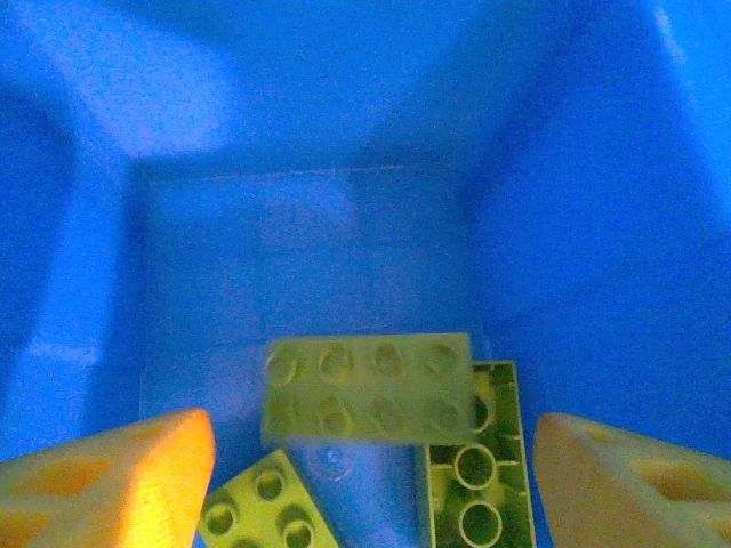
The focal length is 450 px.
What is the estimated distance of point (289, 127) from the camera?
0.16 metres

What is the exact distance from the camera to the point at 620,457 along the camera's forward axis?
0.07 metres

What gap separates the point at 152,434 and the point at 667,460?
0.09m

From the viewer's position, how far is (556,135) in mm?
112

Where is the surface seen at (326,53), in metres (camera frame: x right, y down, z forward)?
(-0.011, -0.064, 0.128)

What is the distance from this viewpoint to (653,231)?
3.30 inches

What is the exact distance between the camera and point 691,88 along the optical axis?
0.07m

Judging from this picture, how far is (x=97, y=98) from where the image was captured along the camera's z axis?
5.21 inches

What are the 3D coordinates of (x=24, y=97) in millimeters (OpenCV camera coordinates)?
(-85, -44, 110)

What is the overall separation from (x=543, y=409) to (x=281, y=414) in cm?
7.8

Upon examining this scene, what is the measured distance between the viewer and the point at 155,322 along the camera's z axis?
161mm

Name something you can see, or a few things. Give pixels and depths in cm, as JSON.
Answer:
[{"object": "blurred lime green lego", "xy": [368, 389], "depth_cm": 13.6}]

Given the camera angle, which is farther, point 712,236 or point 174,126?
point 174,126

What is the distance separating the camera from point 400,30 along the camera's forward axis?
12.3cm

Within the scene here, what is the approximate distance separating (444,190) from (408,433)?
9.7 centimetres

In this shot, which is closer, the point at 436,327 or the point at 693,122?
the point at 693,122

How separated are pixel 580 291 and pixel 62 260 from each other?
13.6cm

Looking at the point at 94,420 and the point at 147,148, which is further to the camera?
the point at 147,148
